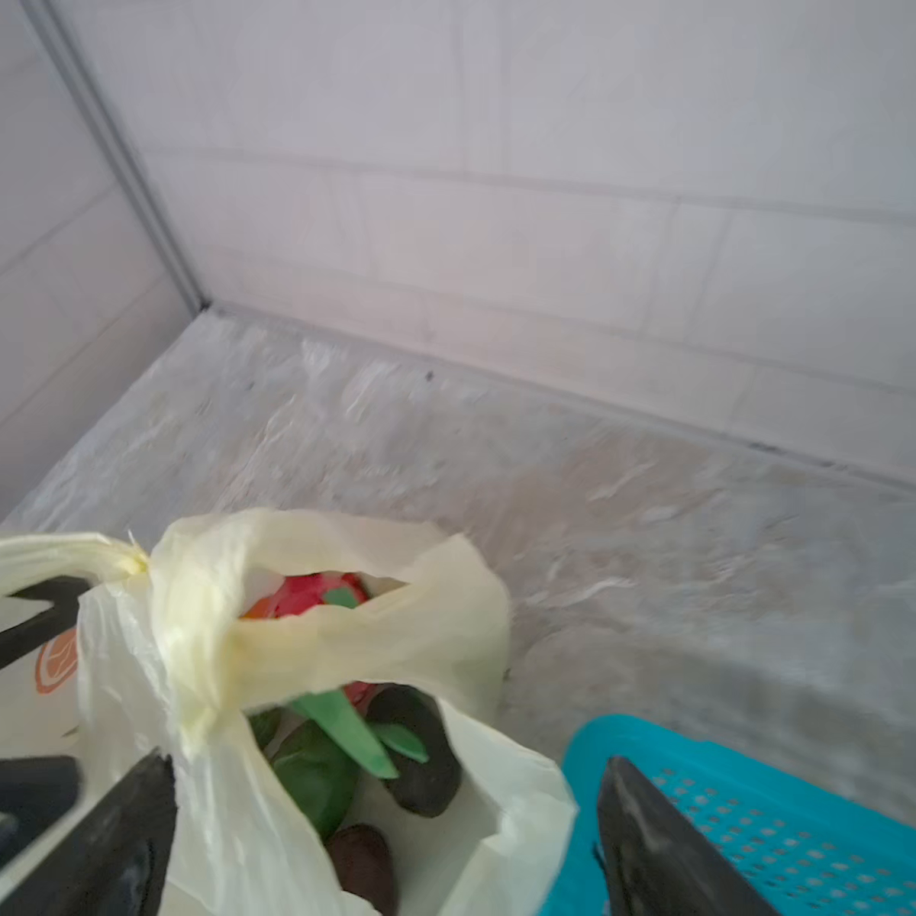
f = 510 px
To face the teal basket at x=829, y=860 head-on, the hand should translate 8.5 inches to the right and 7.5 inches down.
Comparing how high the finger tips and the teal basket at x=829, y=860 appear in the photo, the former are higher.
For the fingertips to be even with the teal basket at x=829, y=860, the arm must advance 3.5 inches.
